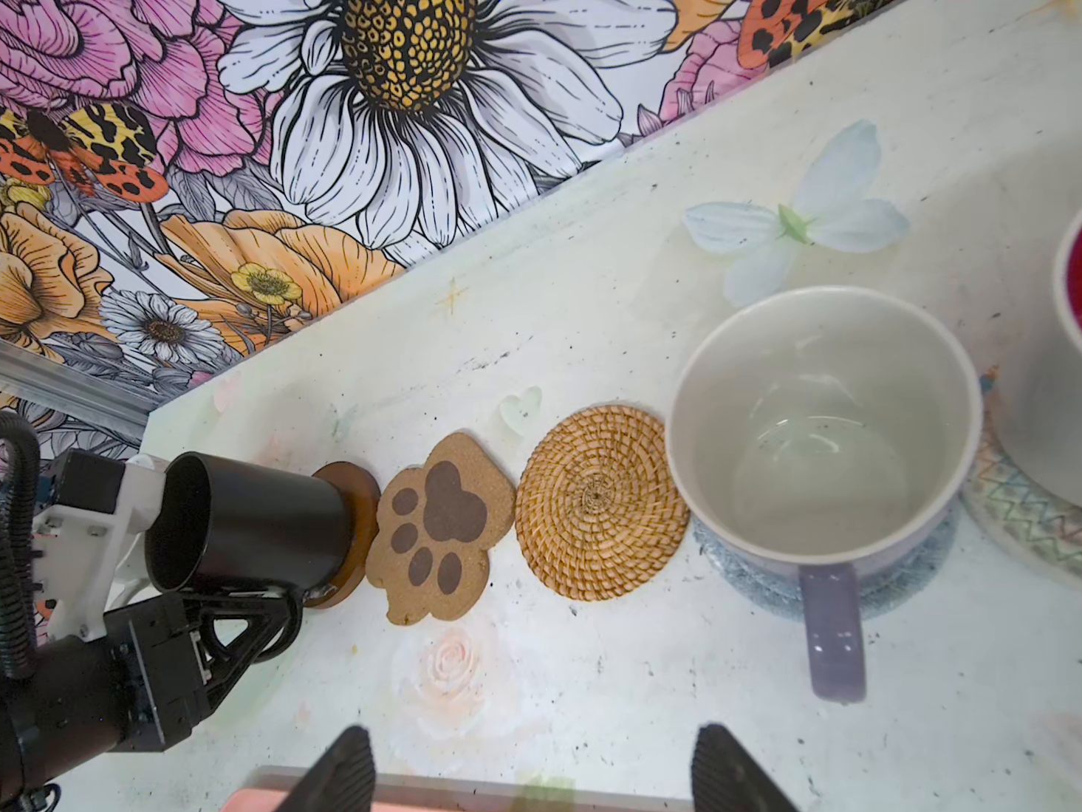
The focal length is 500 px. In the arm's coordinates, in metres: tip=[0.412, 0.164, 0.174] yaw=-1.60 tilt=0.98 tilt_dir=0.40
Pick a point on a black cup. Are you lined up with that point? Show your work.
Black cup: at (252, 523)
Where the gripper would land if it went straight down: (716, 713)
Gap right in the image ≈ -0.241 m
Gap up in the image ≈ 0.100 m
Image right, in the arm's axes = (cos(yaw), sin(yaw)) = (cos(-1.60), sin(-1.60)) = (-0.029, -1.000)
Image up, in the arm's axes = (-sin(yaw), cos(yaw)) = (1.000, -0.029)
Move = gap right · image right + gap up · image up = -0.241 · (-0.029, -1.000) + 0.100 · (1.000, -0.029) = (0.107, 0.238) m
Goal = tip + move = (0.412, 0.164) + (0.107, 0.238) = (0.519, 0.402) m
Length of the move = √(0.107² + 0.238²) = 0.261 m
Lined up (within 0.02 m)? 0.261 ≥ 0.02, so no
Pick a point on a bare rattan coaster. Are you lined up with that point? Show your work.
Bare rattan coaster: at (596, 504)
Where the gripper would land if it went straight down: (716, 713)
Gap right in the image ≈ -0.050 m
Gap up in the image ≈ 0.101 m
Image right, in the arm's axes = (cos(yaw), sin(yaw)) = (cos(-1.60), sin(-1.60)) = (-0.029, -1.000)
Image up, in the arm's axes = (-sin(yaw), cos(yaw)) = (1.000, -0.029)
Move = gap right · image right + gap up · image up = -0.050 · (-0.029, -1.000) + 0.101 · (1.000, -0.029) = (0.102, 0.047) m
Goal = tip + move = (0.412, 0.164) + (0.102, 0.047) = (0.514, 0.211) m
Length of the move = √(0.102² + 0.047²) = 0.112 m
Lined up (within 0.02 m)? 0.112 ≥ 0.02, so no
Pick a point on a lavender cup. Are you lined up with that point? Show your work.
Lavender cup: at (823, 431)
Where the gripper would land if it went straight down: (716, 713)
Gap right in the image ≈ 0.066 m
Gap up in the image ≈ 0.111 m
Image right, in the arm's axes = (cos(yaw), sin(yaw)) = (cos(-1.60), sin(-1.60)) = (-0.029, -1.000)
Image up, in the arm's axes = (-sin(yaw), cos(yaw)) = (1.000, -0.029)
Move = gap right · image right + gap up · image up = 0.066 · (-0.029, -1.000) + 0.111 · (1.000, -0.029) = (0.109, -0.069) m
Goal = tip + move = (0.412, 0.164) + (0.109, -0.069) = (0.521, 0.095) m
Length of the move = √(0.109² + (-0.069)²) = 0.129 m
Lined up (within 0.02 m)? 0.129 ≥ 0.02, so no
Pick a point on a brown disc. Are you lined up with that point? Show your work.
Brown disc: at (366, 530)
Where the gripper would land if it went straight down: (716, 713)
Gap right in the image ≈ -0.231 m
Gap up in the image ≈ 0.112 m
Image right, in the arm's axes = (cos(yaw), sin(yaw)) = (cos(-1.60), sin(-1.60)) = (-0.029, -1.000)
Image up, in the arm's axes = (-sin(yaw), cos(yaw)) = (1.000, -0.029)
Move = gap right · image right + gap up · image up = -0.231 · (-0.029, -1.000) + 0.112 · (1.000, -0.029) = (0.119, 0.228) m
Goal = tip + move = (0.412, 0.164) + (0.119, 0.228) = (0.531, 0.392) m
Length of the move = √(0.119² + 0.228²) = 0.257 m
Lined up (within 0.02 m)? 0.257 ≥ 0.02, so no
